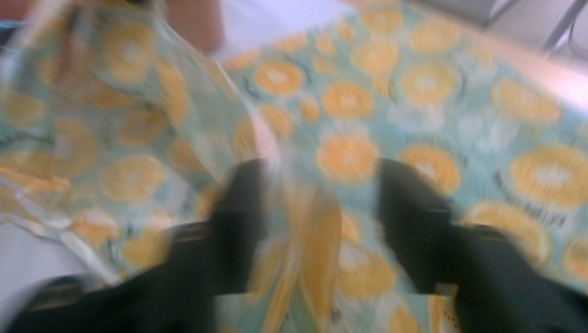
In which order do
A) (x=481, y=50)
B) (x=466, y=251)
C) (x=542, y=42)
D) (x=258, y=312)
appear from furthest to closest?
(x=542, y=42) → (x=481, y=50) → (x=258, y=312) → (x=466, y=251)

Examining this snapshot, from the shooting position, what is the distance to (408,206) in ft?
0.253

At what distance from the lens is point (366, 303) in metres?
0.170

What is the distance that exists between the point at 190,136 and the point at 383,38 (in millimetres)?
224

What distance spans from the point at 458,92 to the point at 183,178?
0.764 feet

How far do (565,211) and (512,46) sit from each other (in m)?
0.252

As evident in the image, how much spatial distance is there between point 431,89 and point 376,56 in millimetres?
69

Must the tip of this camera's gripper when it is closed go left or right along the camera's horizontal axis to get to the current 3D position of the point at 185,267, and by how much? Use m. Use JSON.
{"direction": "left", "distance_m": 0.030}

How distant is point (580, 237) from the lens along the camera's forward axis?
0.181 m

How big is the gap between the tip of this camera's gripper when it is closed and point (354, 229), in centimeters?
9.9

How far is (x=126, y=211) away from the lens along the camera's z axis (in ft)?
0.691

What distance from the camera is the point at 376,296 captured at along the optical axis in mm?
172

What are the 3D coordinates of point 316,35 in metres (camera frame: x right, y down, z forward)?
(0.025, -0.140, 0.323)

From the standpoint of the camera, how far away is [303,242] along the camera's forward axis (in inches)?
7.54

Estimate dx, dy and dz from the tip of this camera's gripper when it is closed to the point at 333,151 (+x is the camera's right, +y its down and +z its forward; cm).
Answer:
(2.3, -1.8, 12.7)

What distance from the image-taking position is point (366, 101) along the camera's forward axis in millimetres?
269

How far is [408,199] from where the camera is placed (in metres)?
0.077

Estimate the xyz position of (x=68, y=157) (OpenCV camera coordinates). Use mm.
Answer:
(-175, -7, 233)

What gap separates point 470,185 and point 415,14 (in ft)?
0.679

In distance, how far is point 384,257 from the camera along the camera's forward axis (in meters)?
0.186

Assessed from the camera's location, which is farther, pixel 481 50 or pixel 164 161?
pixel 481 50

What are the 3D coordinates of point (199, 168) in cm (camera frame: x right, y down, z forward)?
(-7.0, 0.2, 22.5)

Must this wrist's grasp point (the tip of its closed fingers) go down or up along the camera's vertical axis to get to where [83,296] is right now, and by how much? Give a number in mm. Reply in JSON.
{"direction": "down", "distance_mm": 19}

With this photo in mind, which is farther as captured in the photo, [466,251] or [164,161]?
[164,161]

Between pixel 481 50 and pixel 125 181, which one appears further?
pixel 481 50

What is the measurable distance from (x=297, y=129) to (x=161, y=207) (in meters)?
0.121

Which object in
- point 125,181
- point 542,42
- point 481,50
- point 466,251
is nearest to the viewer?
point 466,251
